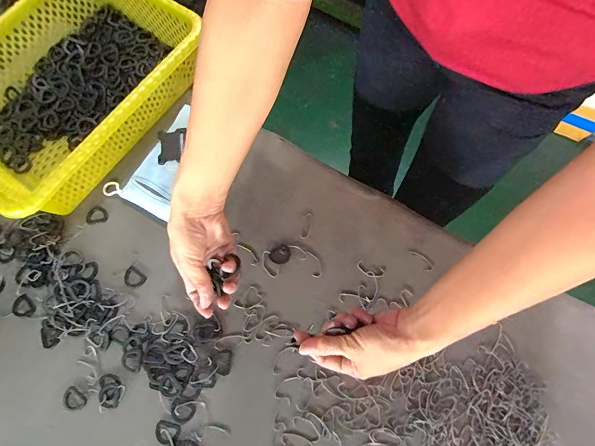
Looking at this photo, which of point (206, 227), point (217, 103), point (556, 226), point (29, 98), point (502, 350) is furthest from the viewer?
point (29, 98)

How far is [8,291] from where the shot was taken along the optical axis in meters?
0.451

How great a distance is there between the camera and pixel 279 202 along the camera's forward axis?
473 mm

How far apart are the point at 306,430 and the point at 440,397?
16.4 cm

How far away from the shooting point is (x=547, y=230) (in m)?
0.242

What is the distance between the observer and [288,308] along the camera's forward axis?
432mm

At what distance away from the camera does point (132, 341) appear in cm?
42.2

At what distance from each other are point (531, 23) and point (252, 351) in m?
0.445

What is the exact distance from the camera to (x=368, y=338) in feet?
1.054

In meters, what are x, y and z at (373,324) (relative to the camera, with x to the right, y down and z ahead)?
(0.077, 0.103, 0.335)

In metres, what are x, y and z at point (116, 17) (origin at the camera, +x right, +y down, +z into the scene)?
(-0.302, -0.343, 0.552)

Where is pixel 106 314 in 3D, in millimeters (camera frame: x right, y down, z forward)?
(-248, 118, 430)

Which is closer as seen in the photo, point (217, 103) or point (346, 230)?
point (217, 103)

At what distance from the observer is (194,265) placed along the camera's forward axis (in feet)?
1.148

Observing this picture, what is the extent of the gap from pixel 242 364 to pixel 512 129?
0.465 meters

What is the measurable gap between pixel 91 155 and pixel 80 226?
11.7cm

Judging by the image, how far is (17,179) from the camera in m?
0.481

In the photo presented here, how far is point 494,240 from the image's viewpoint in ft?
0.923

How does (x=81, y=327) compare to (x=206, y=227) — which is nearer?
(x=206, y=227)

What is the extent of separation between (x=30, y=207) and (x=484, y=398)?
22.82 inches

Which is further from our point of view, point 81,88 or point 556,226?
point 81,88

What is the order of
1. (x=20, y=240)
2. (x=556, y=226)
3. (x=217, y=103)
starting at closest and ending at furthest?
(x=556, y=226) < (x=217, y=103) < (x=20, y=240)

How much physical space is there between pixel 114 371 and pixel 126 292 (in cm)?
9.7
